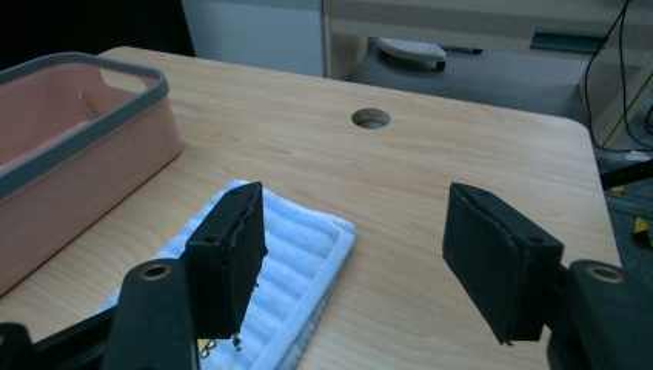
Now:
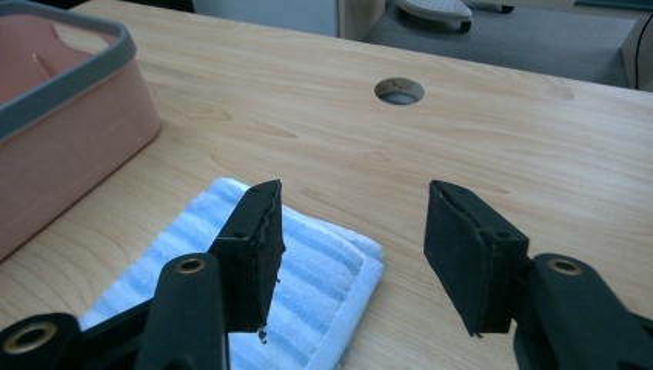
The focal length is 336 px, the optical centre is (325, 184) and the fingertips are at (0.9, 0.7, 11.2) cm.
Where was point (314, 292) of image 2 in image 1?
[304, 254]
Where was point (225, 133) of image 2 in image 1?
[234, 151]
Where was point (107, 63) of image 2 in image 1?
[147, 100]
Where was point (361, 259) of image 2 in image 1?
[338, 232]
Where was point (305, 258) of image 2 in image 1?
[299, 232]
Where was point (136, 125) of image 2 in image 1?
[165, 146]
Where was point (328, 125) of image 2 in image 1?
[315, 144]
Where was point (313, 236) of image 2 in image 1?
[304, 217]
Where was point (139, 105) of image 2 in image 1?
[167, 131]
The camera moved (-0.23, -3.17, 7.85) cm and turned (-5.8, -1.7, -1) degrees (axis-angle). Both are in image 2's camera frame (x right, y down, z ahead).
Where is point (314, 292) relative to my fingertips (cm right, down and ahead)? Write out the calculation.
In image 1: (304, 254)
Lens distortion: small
Without the rotation = (304, 254) rotated by (5.8, 1.7, 1) degrees = (313, 219)
Disparity in y = 219 - 292 = -73 px
Pixels from centre = 219 - 184 = 35 px
Depth = (focal length * move down - pixels from centre * move ahead) / disparity = (336 * (-3.17) - 35 * 7.85) / (-73) = (-1065.12 - 274.75) / (-73) = -1339.87 / (-73) = 18.4 cm
Right of the camera = (x - centre x) * depth / focal length = (314 - 325) * 18.4 / 336 = -0.6 cm
Down from the camera = (y - centre y) * depth / focal length = (292 - 184) * 18.4 / 336 = 5.9 cm
From the fingertips = (right, down, depth) - fingertips = (-0.6, 5.9, 18.4) - (0.9, 0.7, 11.2) = (-1.5, 5.2, 7.2) cm
If I closed now, would that point be between the fingertips? no
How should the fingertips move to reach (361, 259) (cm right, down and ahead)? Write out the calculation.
In image 1: (338, 232)
Lens distortion: small
Without the rotation = (338, 232) rotated by (5.8, 1.7, 1) degrees = (347, 198)
Disparity in y = 198 - 259 = -61 px
Pixels from centre = 198 - 184 = 14 px
Depth = (focal length * move down - pixels from centre * move ahead) / disparity = (336 * (-3.17) - 14 * 7.85) / (-61) = (-1065.12 - 109.9) / (-61) = -1175.02 / (-61) = 19.3 cm
Right of the camera = (x - centre x) * depth / focal length = (361 - 325) * 19.3 / 336 = 2.1 cm
Down from the camera = (y - centre y) * depth / focal length = (259 - 184) * 19.3 / 336 = 4.3 cm
From the fingertips = (right, down, depth) - fingertips = (2.1, 4.3, 19.3) - (0.9, 0.7, 11.2) = (1.2, 3.6, 8.1) cm
If I closed now, would that point be between the fingertips? no
